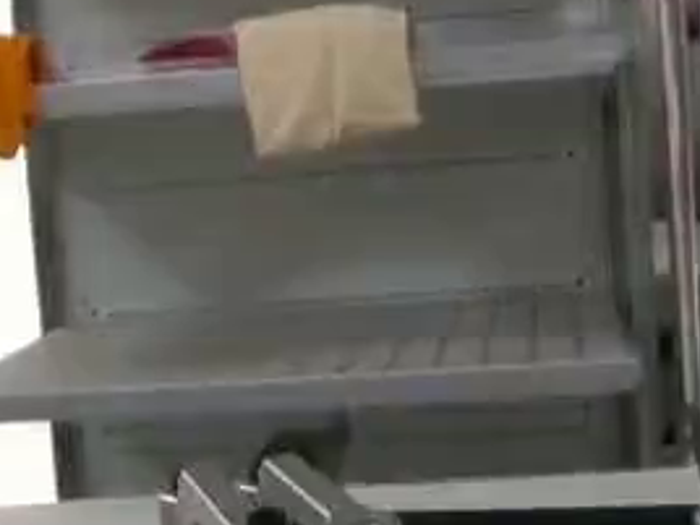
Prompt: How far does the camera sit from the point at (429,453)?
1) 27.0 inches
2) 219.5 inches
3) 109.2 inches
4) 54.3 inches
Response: 4)

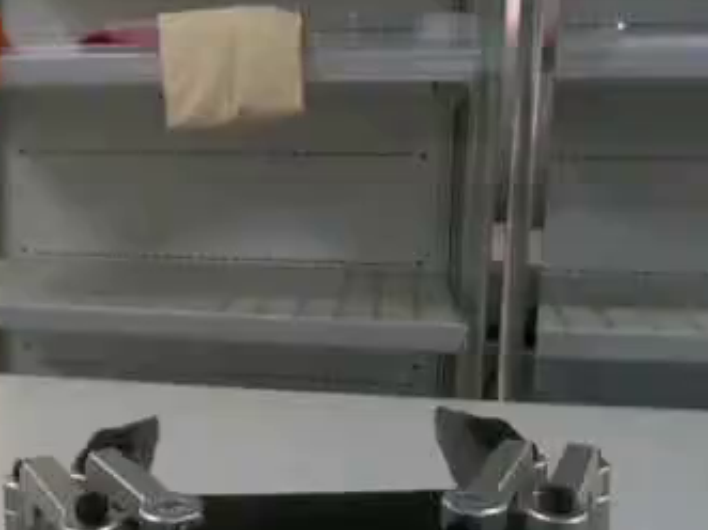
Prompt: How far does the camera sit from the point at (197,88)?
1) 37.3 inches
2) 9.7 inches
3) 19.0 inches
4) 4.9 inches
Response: 1)

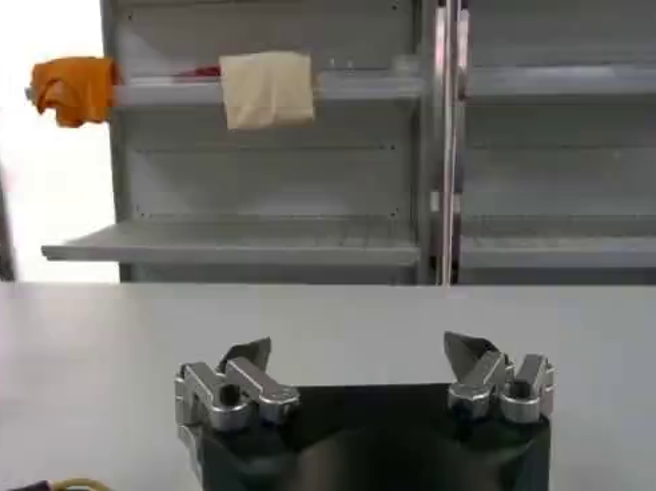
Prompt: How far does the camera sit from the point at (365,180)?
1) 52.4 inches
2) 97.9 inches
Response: 1)

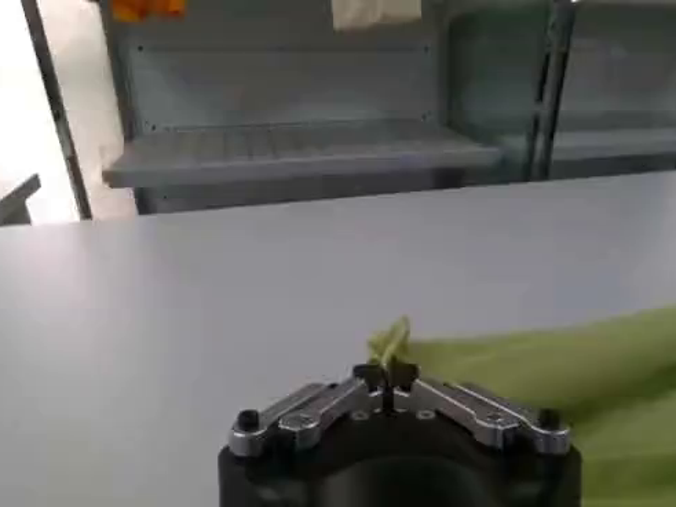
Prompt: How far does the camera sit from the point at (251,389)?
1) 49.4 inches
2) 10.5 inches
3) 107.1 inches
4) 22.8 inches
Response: 2)

